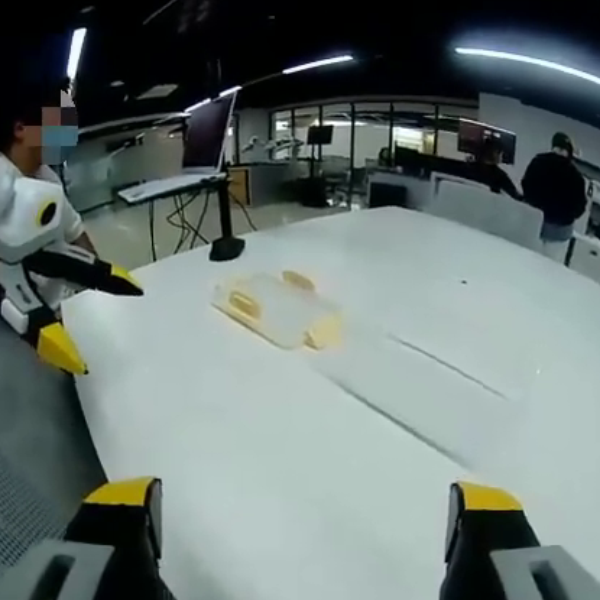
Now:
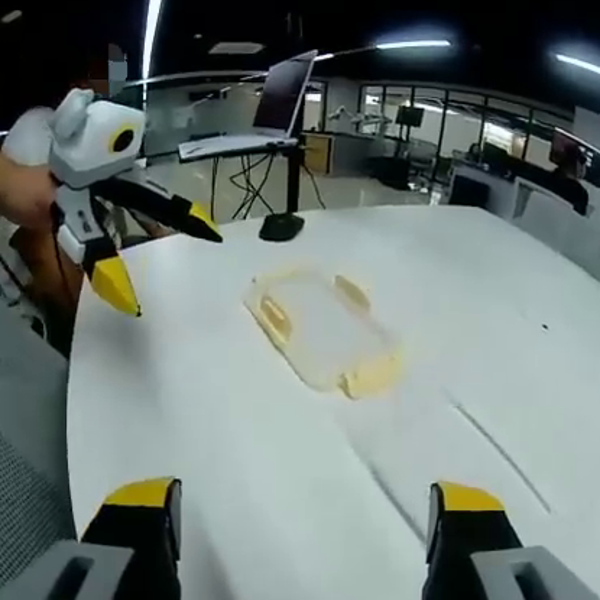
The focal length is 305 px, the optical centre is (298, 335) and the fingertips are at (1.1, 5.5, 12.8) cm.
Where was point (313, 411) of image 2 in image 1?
[287, 363]
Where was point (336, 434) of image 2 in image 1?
[310, 373]
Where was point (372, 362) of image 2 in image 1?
[326, 325]
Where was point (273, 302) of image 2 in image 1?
[241, 294]
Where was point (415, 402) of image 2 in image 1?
[367, 344]
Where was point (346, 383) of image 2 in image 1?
[311, 340]
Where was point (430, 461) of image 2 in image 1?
[391, 379]
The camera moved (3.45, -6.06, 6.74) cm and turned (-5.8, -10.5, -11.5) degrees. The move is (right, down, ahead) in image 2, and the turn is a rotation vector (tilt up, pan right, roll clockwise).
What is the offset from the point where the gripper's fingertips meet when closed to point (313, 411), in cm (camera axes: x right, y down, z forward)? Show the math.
Same point in image 1: (287, 363)
Lens distortion: small
Without the rotation = (287, 363) rotated by (5.8, 10.5, 11.5) degrees = (341, 335)
Parallax in y = 335 - 411 = -76 px
Pixels from centre = 335 - 335 = 0 px
Depth = (focal length * move down - pixels from centre * move ahead) / parallax = (305 * (-6.06) - 0 * 6.74) / (-76) = (-1848.3 - 0) / (-76) = -1848.3 / (-76) = 24.3 cm
Right of the camera = (x - centre x) * depth / focal length = (313 - 298) * 24.3 / 305 = 1.2 cm
Down from the camera = (y - centre y) * depth / focal length = (411 - 335) * 24.3 / 305 = 6.1 cm
From the fingertips = (right, down, depth) - fingertips = (1.2, 6.1, 24.3) - (1.1, 5.5, 12.8) = (0.1, 0.6, 11.5) cm
Would closing now pinch that exact spot? no
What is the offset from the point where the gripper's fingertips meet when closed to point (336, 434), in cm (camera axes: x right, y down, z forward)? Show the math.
Same point in image 1: (310, 373)
Lens distortion: small
Without the rotation = (310, 373) rotated by (5.8, 10.5, 11.5) degrees = (361, 350)
Parallax in y = 350 - 434 = -84 px
Pixels from centre = 350 - 335 = 15 px
Depth = (focal length * move down - pixels from centre * move ahead) / parallax = (305 * (-6.06) - 15 * 6.74) / (-84) = (-1848.3 - 101.1) / (-84) = -1949.4 / (-84) = 23.2 cm
Right of the camera ~ 3.0 cm
Down from the camera ~ 7.9 cm
From the fingertips = (right, down, depth) - fingertips = (3.0, 7.9, 23.2) - (1.1, 5.5, 12.8) = (1.9, 2.4, 10.4) cm
Would closing now pinch that exact spot? no
